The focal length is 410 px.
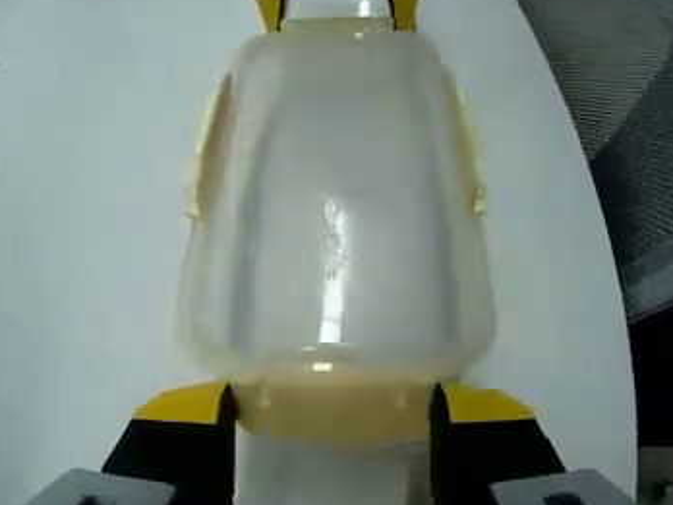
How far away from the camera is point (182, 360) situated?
7.43 inches

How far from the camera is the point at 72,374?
186 millimetres

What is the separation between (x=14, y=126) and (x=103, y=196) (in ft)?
0.550

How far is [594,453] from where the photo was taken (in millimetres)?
153

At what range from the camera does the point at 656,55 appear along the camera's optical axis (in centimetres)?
20.5

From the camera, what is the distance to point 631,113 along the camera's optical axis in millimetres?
228

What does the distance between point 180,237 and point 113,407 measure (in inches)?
4.03

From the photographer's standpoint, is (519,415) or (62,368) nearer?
(519,415)

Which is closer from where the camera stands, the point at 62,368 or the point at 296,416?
the point at 296,416

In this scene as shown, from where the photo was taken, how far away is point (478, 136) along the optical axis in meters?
0.238

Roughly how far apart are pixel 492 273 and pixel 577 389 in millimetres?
76

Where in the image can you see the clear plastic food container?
(331, 217)

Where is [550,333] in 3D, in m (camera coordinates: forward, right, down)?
(0.183, 0.105, 0.044)

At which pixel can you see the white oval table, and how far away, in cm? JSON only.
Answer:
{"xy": [16, 207], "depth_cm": 23.7}

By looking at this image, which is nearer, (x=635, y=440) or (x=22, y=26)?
(x=635, y=440)

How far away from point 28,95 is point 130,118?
16.3 cm

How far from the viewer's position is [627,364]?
6.68 inches

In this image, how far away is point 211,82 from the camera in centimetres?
27.4

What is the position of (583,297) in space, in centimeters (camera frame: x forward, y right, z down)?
(18.9, 12.9, 2.8)
